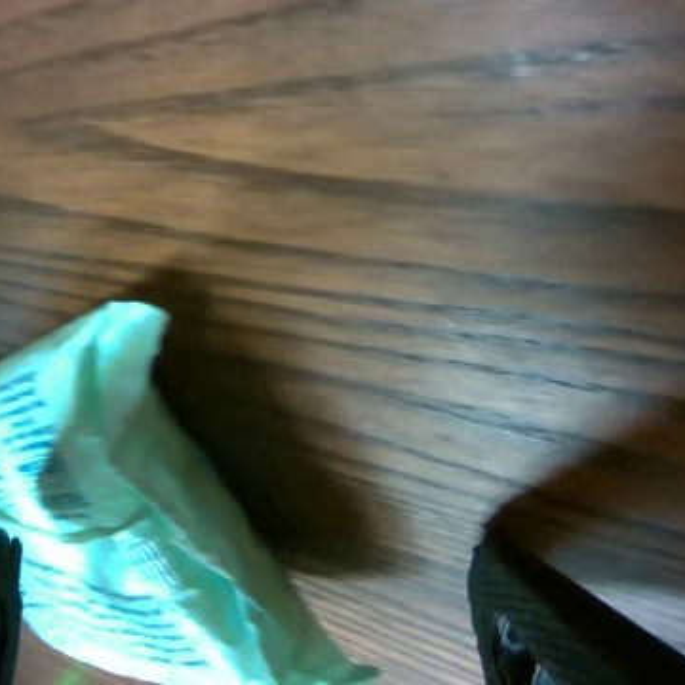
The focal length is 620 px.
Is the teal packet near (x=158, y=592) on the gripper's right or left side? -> left
